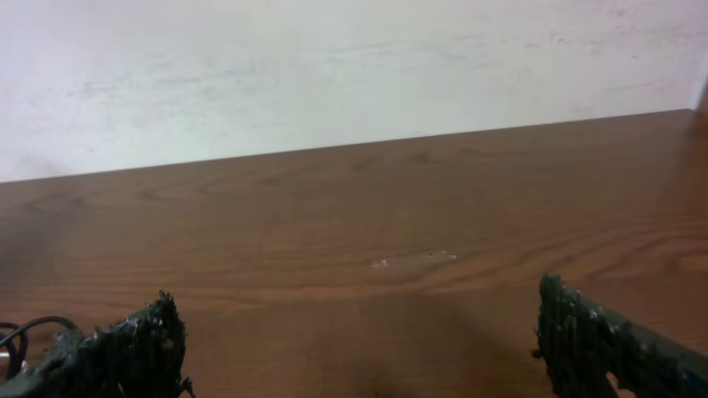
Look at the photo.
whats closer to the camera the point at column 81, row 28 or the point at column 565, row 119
the point at column 81, row 28
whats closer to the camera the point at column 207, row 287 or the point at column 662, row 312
the point at column 662, row 312
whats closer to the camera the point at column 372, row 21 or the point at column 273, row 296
the point at column 273, row 296
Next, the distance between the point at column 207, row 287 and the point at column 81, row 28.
17.7 inches
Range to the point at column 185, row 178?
22.6 inches
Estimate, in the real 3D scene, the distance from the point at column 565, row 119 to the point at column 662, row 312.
16.4 inches
